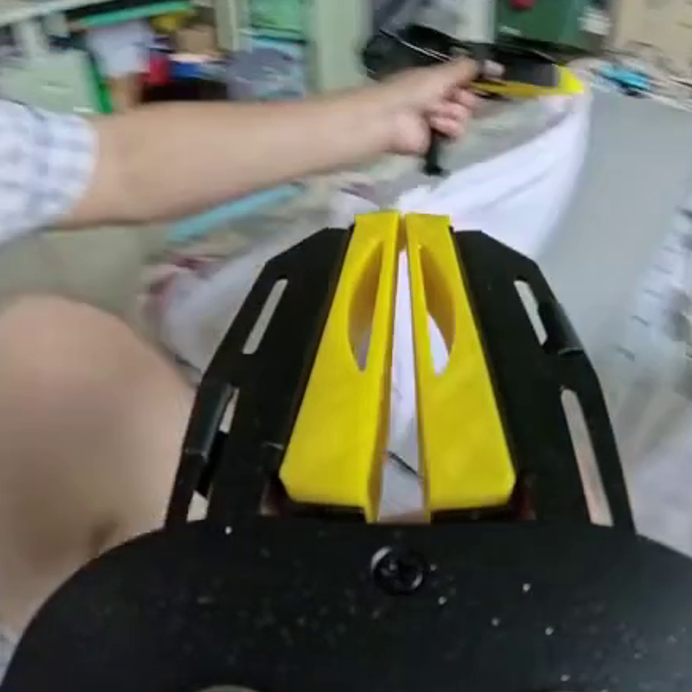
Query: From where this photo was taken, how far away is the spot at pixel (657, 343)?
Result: Around 49.4 centimeters.
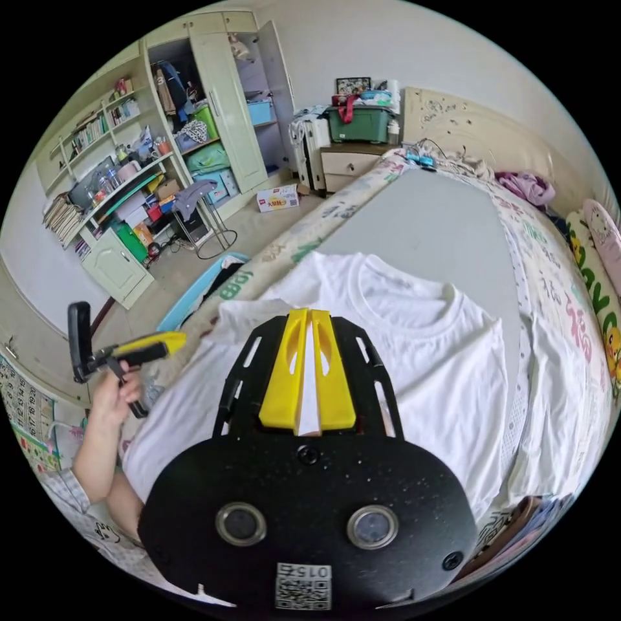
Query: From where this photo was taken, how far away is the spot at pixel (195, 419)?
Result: Around 22.1 centimeters.
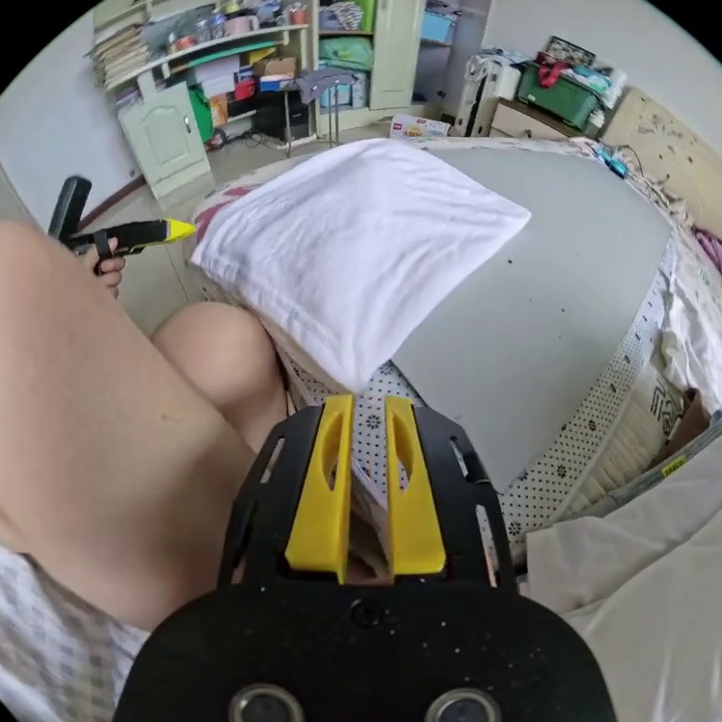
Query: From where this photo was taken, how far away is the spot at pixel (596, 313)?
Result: Around 26.9 centimeters.
